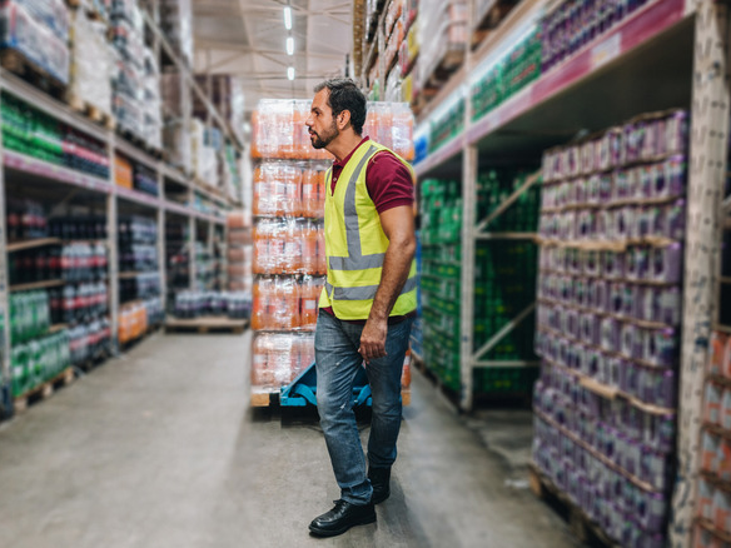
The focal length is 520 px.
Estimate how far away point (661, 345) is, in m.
2.707
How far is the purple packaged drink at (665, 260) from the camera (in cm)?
266.6
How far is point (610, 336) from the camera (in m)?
3.127
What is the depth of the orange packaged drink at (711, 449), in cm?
242.8
